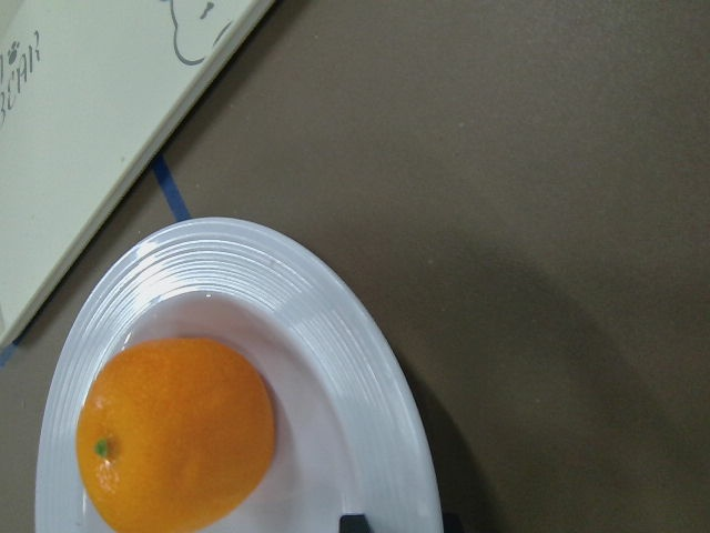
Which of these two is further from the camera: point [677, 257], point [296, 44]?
Point [296, 44]
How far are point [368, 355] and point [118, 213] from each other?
21.5 cm
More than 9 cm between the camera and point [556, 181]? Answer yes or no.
Yes
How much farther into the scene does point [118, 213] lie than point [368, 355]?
15.2 cm
